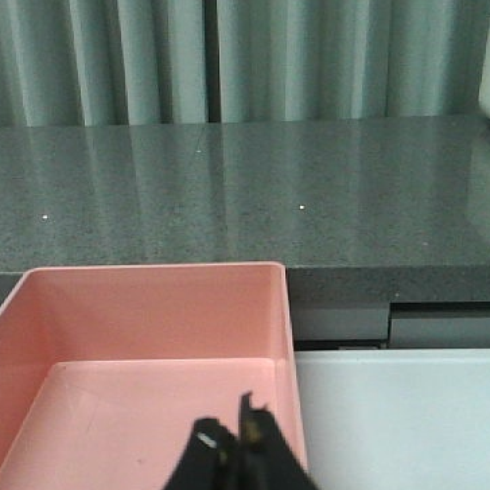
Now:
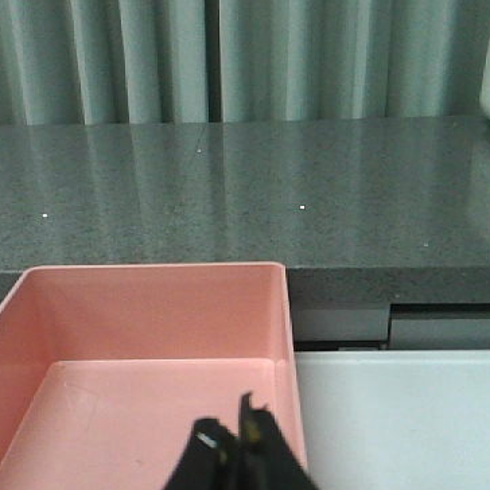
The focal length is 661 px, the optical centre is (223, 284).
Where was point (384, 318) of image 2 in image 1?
[384, 317]
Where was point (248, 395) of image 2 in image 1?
[248, 395]
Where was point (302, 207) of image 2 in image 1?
[301, 208]
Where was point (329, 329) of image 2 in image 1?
[329, 328]
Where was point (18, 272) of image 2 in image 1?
[18, 273]
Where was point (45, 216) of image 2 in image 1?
[45, 217]
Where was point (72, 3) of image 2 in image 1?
[71, 5]
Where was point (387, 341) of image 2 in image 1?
[387, 340]
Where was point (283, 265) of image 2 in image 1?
[282, 265]
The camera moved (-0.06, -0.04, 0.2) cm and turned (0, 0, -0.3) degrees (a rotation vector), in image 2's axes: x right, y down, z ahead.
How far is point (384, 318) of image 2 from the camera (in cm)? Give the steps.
Match in image 1: (384, 317)
Lens distortion: small
With the camera's turn undone = (384, 317) rotated by (0, 0, 0.3) degrees = (384, 318)
Disparity in x = 384 - 384 = 0 px, too small to triangulate
Estimated depth ~ 64.7 cm
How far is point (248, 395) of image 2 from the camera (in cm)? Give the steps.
Match in image 1: (248, 395)
Lens distortion: small
With the camera's turn undone = (248, 395) rotated by (0, 0, 0.3) degrees = (247, 395)
Disparity in x = 247 - 248 = -1 px, too small to triangulate
Estimated depth ~ 56.8 cm
